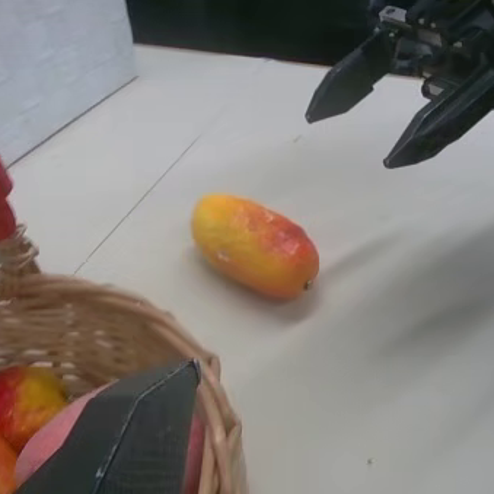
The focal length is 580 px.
Question: Check whether the width of the plumper orange-yellow mango at (x=252, y=244) is under 80 millimetres.
Answer: yes

